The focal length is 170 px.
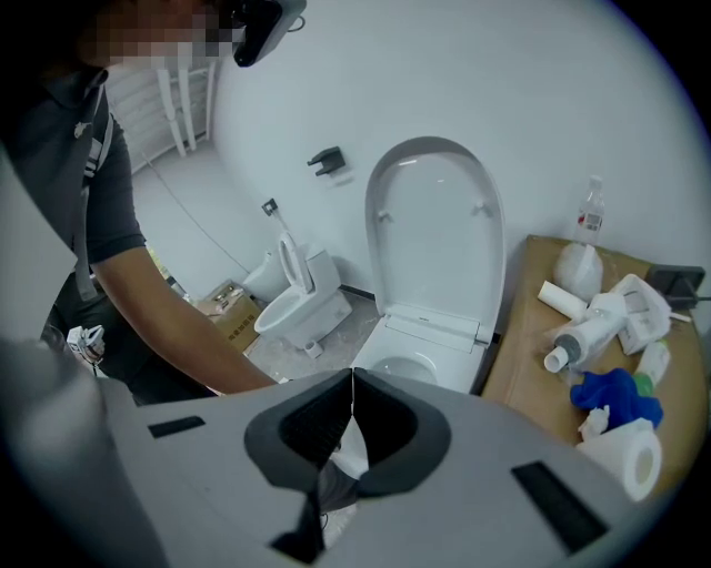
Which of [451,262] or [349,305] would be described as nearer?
[451,262]

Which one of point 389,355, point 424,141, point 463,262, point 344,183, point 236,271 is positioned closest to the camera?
point 424,141

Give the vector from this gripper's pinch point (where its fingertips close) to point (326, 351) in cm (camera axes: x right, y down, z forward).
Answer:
(-20.5, 42.9, 103.5)

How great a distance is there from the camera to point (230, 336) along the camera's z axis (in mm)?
1331

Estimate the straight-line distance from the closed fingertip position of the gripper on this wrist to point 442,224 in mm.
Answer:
397

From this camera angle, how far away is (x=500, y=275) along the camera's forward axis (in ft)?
1.020

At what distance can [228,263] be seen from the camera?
2026 mm

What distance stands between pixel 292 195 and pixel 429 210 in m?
1.141

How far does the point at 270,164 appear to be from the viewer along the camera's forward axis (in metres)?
1.059

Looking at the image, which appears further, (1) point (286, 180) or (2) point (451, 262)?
(1) point (286, 180)

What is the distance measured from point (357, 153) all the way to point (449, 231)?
54.9 cm

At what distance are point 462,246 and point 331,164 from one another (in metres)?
0.703

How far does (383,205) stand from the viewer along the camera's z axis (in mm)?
442

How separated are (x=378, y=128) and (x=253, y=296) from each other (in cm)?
222.2

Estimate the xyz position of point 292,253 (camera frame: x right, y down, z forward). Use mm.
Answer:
(-388, -186, 991)

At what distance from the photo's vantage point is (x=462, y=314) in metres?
0.452

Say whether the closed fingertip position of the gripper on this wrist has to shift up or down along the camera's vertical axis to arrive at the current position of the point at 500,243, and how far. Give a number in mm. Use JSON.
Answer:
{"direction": "up", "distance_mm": 138}

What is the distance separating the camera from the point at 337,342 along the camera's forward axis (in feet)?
3.848

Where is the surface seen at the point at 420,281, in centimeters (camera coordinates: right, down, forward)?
(19.8, -0.8, 49.7)

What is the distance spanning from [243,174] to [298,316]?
172.2 cm

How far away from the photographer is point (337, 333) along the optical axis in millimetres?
1236

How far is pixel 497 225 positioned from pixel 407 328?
0.401m

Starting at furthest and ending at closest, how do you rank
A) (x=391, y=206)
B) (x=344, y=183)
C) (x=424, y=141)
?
(x=344, y=183) → (x=391, y=206) → (x=424, y=141)

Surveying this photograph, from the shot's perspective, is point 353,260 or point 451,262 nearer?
point 451,262

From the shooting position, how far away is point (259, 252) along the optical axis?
2.256 meters

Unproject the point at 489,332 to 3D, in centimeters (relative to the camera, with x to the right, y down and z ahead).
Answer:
(36.6, 13.4, 38.1)

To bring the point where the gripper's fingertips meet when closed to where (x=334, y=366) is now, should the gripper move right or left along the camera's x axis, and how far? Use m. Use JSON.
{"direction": "left", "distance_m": 0.129}
